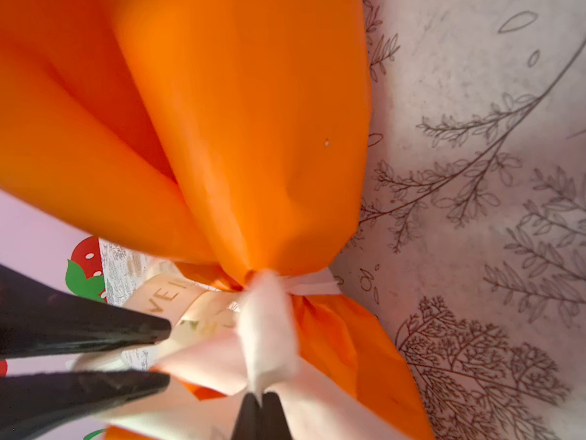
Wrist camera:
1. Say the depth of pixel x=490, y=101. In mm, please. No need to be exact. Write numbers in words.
One hundred ten millimetres.
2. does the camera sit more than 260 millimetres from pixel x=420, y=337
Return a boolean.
False
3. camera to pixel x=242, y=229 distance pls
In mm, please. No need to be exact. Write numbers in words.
One hundred eight millimetres.
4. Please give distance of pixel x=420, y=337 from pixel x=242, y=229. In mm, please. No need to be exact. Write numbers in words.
Eighty-two millimetres.
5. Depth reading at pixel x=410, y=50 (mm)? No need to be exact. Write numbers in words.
One hundred twenty-seven millimetres.
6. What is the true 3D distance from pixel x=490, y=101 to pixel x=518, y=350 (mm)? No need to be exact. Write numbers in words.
Seventy-three millimetres.
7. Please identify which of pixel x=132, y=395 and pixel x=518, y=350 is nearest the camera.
Pixel x=132, y=395.
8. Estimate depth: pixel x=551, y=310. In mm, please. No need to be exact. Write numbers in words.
One hundred four millimetres.
